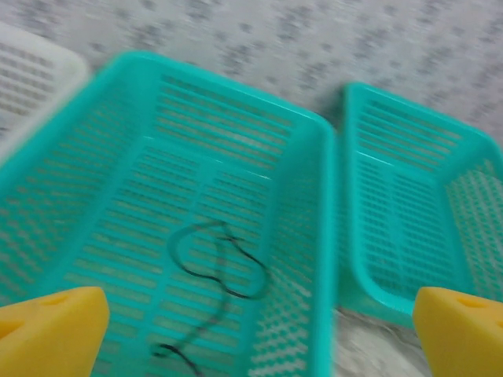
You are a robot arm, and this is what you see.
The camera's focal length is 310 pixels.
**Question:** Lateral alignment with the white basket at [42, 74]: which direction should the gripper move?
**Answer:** Left.

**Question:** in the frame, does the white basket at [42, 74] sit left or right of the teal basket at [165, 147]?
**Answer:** Left.

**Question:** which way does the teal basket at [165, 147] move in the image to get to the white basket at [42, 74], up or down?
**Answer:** Up.

